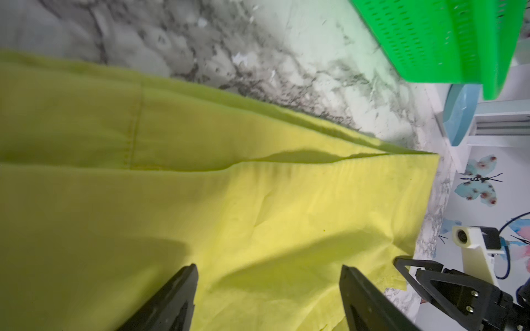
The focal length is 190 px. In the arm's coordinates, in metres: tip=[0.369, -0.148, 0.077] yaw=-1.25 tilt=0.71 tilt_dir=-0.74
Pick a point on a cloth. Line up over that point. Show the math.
Cloth: at (229, 200)
Where the gripper would land: (228, 237)
Error right in the picture ≈ 0.000 m
Error up in the picture ≈ 0.026 m
Picture right, in the arm's axes = (cos(yaw), sin(yaw)) = (cos(-1.25), sin(-1.25)) = (0.315, -0.949)
Picture up, in the arm's axes = (-sin(yaw), cos(yaw)) = (0.949, 0.315)
Move = error right × picture right + error up × picture up = 0.000 × (0.315, -0.949) + 0.026 × (0.949, 0.315) = (0.025, 0.008) m
Goal = tip + move = (0.369, -0.148) + (0.025, 0.008) = (0.394, -0.140) m
Length of the move = √(0.025² + 0.008²) = 0.026 m
Lined up before the move (within 0.02 m)? 0.026 ≥ 0.02, so no
